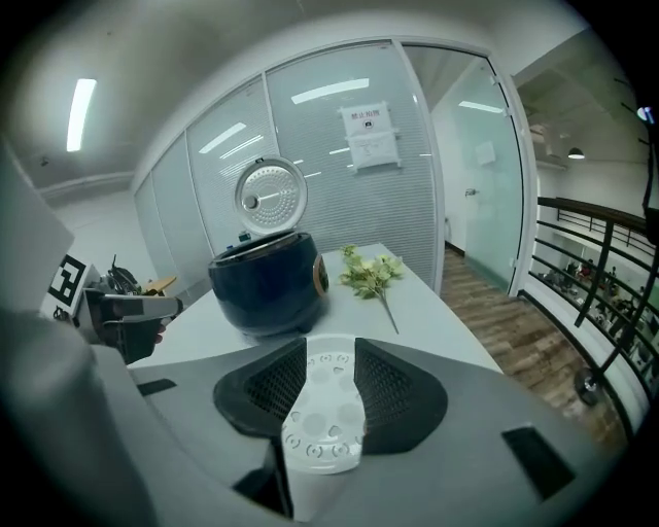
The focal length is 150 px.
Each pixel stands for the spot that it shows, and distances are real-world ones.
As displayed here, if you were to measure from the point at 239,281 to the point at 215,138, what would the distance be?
65.67 inches

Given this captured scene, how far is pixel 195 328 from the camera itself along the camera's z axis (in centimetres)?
42.5

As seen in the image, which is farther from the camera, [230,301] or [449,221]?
[449,221]

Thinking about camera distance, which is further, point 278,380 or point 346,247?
point 346,247

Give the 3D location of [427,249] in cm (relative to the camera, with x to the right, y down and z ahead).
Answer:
(77.7, -10.7, 107.4)

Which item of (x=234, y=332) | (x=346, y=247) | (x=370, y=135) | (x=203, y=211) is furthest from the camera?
(x=203, y=211)

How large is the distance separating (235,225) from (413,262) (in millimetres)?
1591

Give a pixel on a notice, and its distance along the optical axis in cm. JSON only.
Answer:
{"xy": [373, 136], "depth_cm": 83.5}

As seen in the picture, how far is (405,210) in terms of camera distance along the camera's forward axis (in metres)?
1.003

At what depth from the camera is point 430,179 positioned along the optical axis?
0.878 m

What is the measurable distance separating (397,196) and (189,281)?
272.0cm

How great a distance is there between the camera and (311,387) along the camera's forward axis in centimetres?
21.4

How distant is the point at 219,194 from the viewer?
1.218 meters

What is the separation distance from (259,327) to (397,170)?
116.2cm

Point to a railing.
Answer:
(597,267)

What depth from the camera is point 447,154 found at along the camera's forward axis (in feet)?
5.286

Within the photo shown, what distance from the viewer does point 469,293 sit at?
1.233 m

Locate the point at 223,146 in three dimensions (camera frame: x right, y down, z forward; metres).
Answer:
(-0.926, -1.049, 1.039)

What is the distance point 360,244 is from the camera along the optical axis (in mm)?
1164
